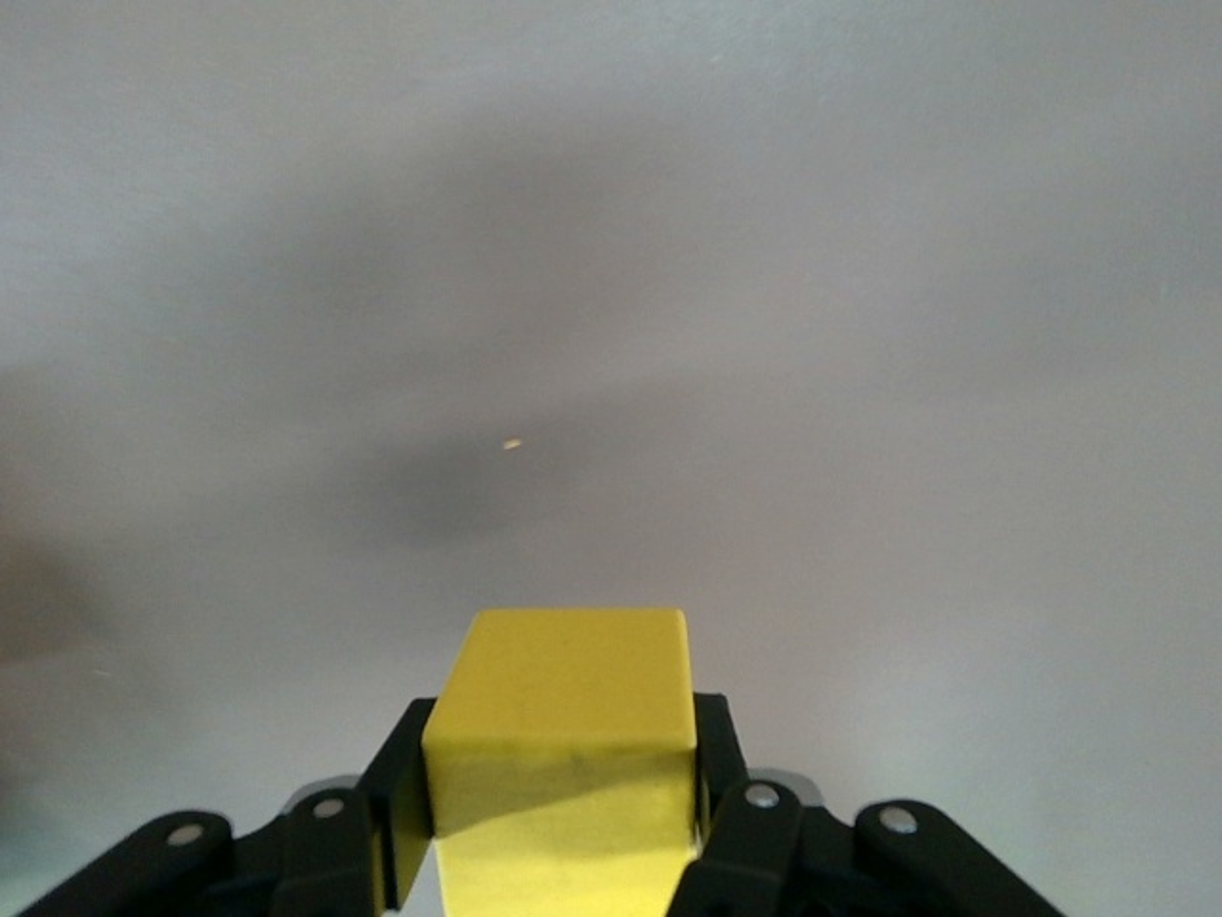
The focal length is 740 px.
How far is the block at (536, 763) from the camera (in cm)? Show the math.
Actual size ≈ 4.8 cm
Opposite edges: (426, 763), (694, 763)
Size in pixels = 694 − 426 = 268 px
Depth = focal length × actual size ÷ size in pixels = 740 × 4.8 ÷ 268 = 13.3 cm
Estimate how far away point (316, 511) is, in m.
0.401
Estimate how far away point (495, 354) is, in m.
0.356
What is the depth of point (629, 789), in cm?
12.9
